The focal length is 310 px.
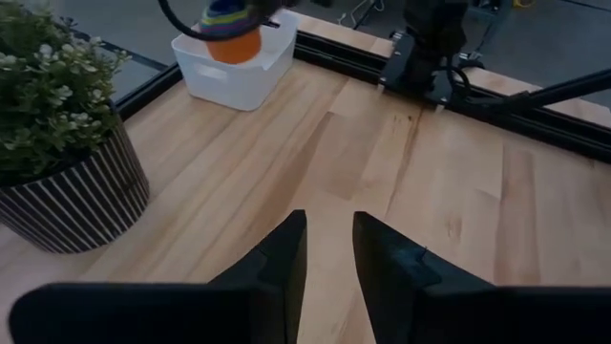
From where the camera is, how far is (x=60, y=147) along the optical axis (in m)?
0.21

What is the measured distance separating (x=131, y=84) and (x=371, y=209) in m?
0.41

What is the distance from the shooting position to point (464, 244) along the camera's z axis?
1.207ft

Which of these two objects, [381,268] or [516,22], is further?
[516,22]

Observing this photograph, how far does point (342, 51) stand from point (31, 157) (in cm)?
52.4

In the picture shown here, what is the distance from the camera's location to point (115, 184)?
292mm

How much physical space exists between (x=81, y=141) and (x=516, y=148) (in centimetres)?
57.0

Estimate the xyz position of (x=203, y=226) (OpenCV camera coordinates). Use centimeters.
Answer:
(-11.7, 5.8, 34.8)

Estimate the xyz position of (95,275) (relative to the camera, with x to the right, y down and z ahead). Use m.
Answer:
(-0.209, 0.099, 0.302)

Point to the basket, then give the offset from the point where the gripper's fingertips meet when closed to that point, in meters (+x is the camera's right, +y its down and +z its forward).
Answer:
(240, 76), offset (-0.104, -0.157, 0.322)

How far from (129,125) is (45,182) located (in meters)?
0.23

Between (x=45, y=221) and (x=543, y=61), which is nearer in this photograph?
(x=45, y=221)

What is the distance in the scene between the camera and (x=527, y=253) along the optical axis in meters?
0.37

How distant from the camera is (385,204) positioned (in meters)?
0.40

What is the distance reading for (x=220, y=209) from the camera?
36.5cm

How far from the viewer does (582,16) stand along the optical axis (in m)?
3.24

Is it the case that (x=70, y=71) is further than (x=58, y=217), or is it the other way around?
(x=58, y=217)

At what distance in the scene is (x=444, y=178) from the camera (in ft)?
1.43
